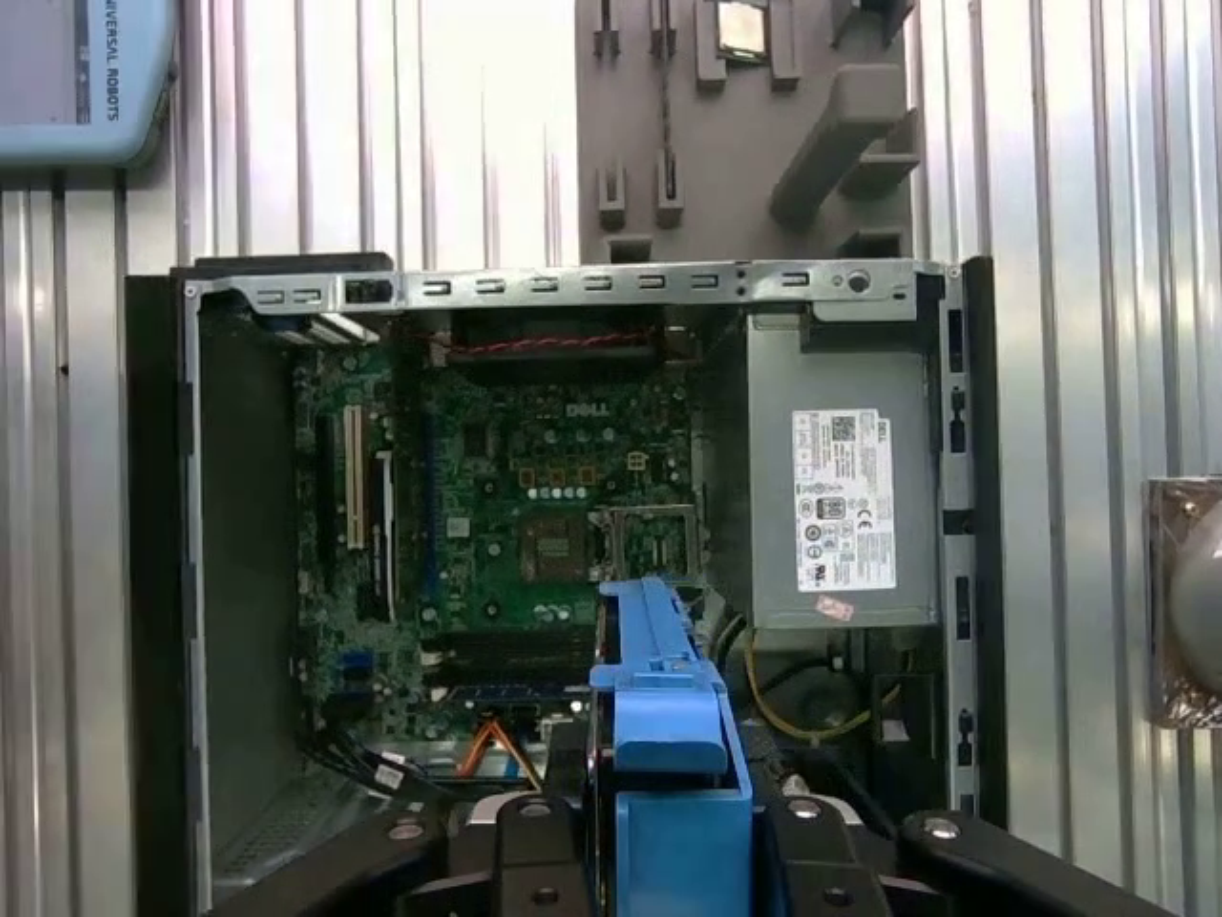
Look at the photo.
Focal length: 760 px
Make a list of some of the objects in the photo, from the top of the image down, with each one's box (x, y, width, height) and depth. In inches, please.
- green motherboard: [294, 344, 405, 395], 18.3 in
- grey round object: [1167, 502, 55, 191], 18.1 in
- CPU chip: [519, 512, 71, 71], 18.3 in
- grey round object: [922, 818, 38, 23], 4.2 in

